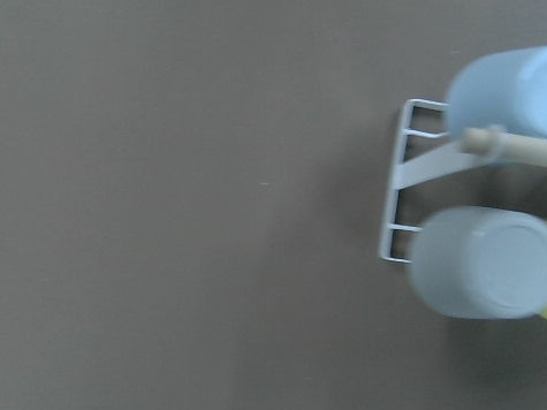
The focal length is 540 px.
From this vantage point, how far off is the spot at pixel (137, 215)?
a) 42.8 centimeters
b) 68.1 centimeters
a

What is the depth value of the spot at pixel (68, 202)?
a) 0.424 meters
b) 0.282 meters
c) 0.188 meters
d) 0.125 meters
a

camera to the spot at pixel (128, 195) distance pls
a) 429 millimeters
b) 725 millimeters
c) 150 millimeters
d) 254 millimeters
a

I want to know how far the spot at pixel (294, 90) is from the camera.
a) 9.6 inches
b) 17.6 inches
b

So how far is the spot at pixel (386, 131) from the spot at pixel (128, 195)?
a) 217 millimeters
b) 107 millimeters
a

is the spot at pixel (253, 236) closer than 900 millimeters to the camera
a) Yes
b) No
a

